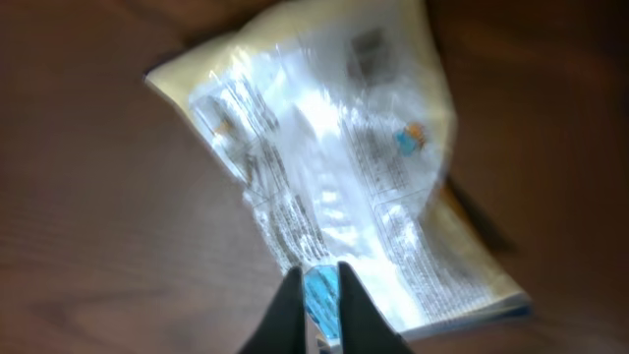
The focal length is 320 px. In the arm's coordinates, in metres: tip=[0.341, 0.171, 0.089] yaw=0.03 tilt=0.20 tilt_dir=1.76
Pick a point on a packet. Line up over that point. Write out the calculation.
Packet: at (334, 167)
Spot straight below the gripper: (317, 202)
Error right in the picture ≈ 0.010 m
Error up in the picture ≈ 0.020 m
Picture right, in the arm's axes = (cos(yaw), sin(yaw)) = (cos(0.03), sin(0.03)) = (1.000, 0.030)
Picture up, in the arm's axes = (-sin(yaw), cos(yaw)) = (-0.030, 1.000)
Move = error right × picture right + error up × picture up = 0.010 × (1.000, 0.030) + 0.020 × (-0.030, 1.000) = (0.009, 0.020) m
New position = tip + move = (0.341, 0.171) + (0.009, 0.020) = (0.350, 0.191) m
Length of the move = √(0.009² + 0.020²) = 0.022 m
Lined up already (within 0.02 m)? 0.022 ≥ 0.02, so no
